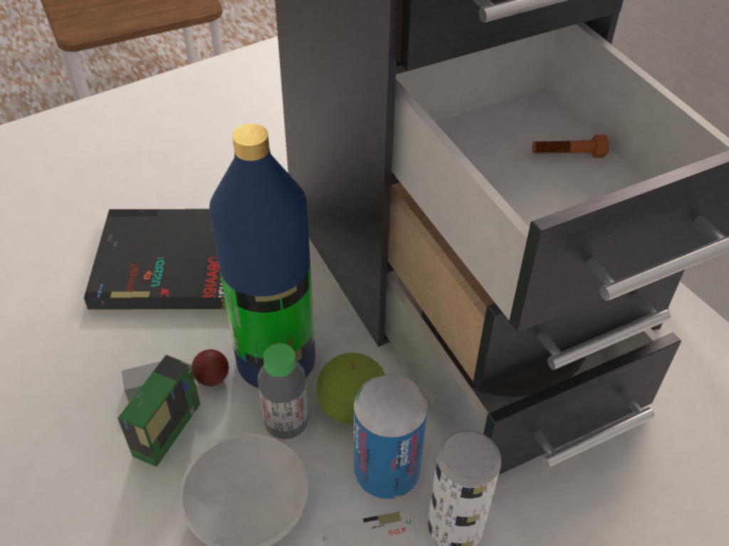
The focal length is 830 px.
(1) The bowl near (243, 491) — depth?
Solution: 0.806 m.
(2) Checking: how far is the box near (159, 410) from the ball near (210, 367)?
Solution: 0.087 m.
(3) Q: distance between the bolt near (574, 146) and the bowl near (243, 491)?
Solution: 0.455 m.
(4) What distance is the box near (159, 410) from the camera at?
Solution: 0.794 m.
